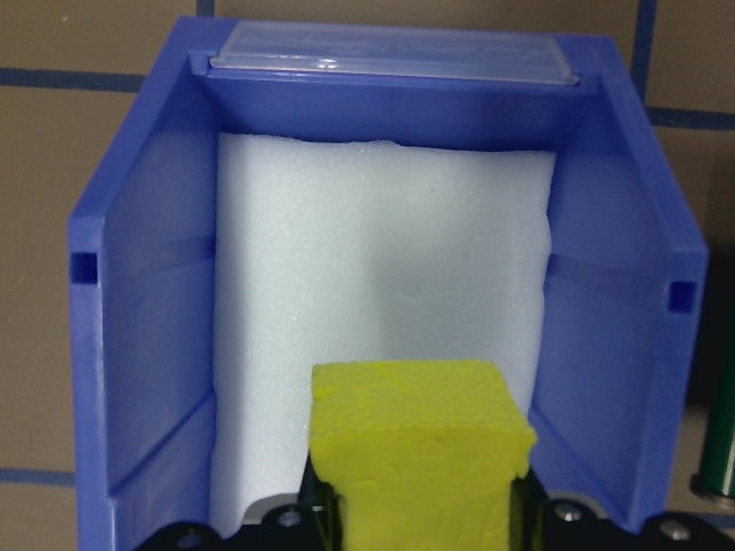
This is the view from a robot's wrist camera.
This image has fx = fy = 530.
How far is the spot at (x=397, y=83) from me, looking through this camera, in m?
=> 0.225 m.
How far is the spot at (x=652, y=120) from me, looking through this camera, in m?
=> 0.291 m.
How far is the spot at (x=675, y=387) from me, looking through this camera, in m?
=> 0.173 m.
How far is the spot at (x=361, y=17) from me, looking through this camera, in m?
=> 0.288 m.
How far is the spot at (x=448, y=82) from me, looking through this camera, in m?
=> 0.225 m.
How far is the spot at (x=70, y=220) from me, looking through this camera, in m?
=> 0.169 m.
